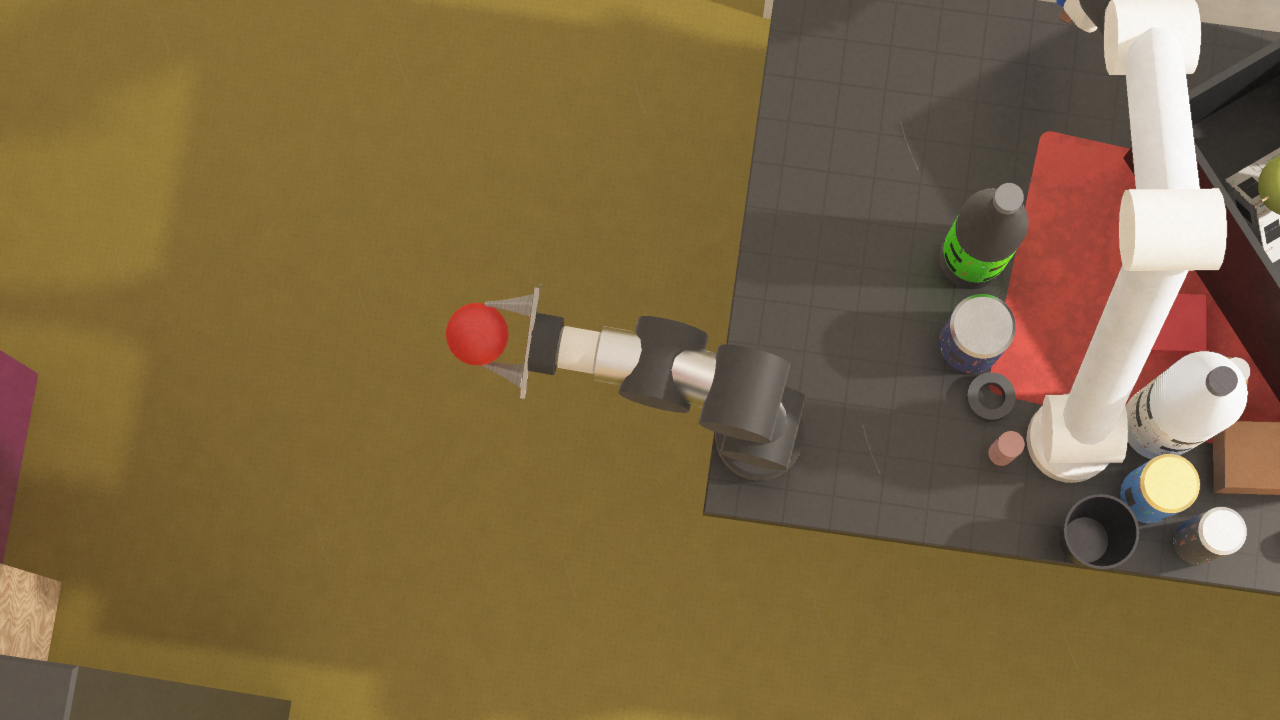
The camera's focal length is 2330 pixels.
> Does the can at pixel (977,333) fit in 0.1 m of space side to side?
Yep.
> Give me the depth of the box at pixel (1184,326). Round it.
2.7 m, roughly.
